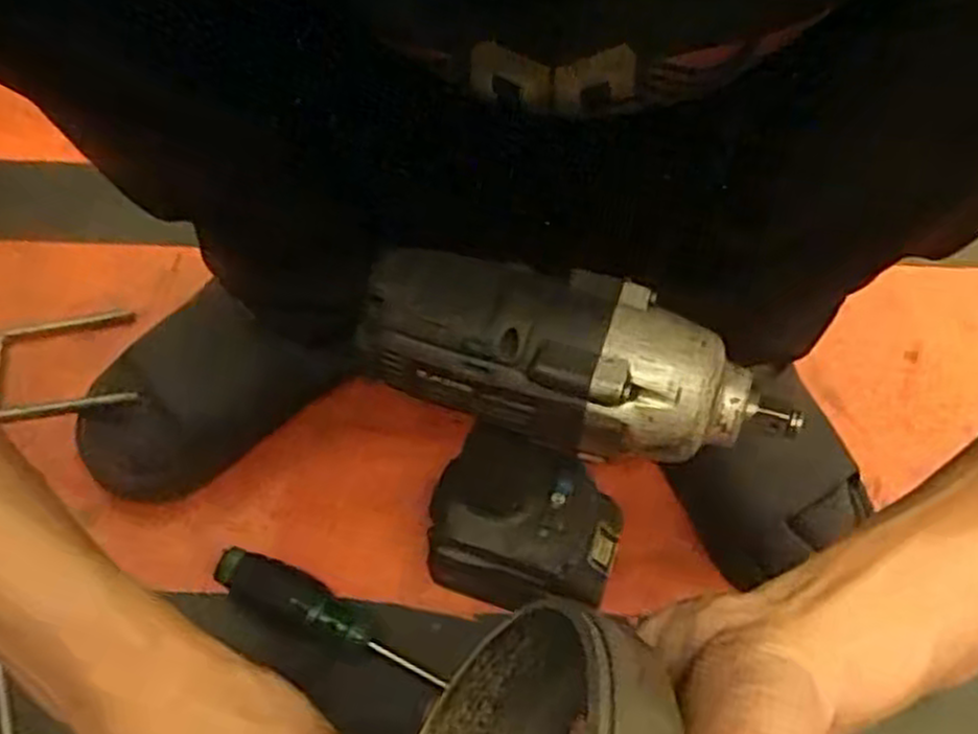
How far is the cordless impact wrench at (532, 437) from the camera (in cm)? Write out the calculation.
Edges: (368, 374), (753, 374)
True size parallel to the image plane ≈ 19.7 cm
Apparent size = 753 − 368 = 385 px
Focal length ≈ 790 px
Depth = focal length × true size / apparent size = 790 × 19.7 / 385 = 40.4 cm
